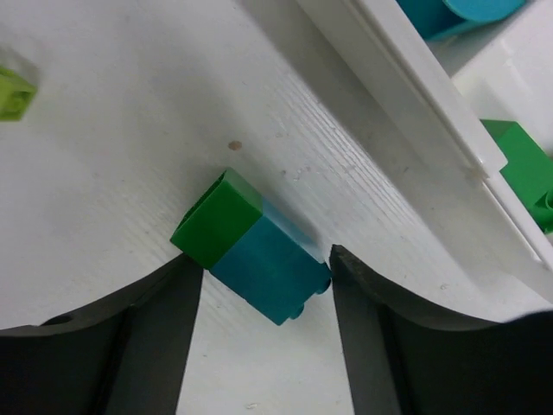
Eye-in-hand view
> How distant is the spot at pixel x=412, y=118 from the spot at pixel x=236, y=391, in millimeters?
Approx. 164 millimeters
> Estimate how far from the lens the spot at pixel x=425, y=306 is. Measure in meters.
Approx. 0.08 meters
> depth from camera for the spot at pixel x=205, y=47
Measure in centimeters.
Approx. 14 centimeters
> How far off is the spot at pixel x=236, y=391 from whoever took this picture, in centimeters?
Approx. 19 centimeters
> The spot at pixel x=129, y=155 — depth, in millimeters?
Approx. 147 millimeters
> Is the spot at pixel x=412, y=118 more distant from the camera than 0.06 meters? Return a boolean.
True
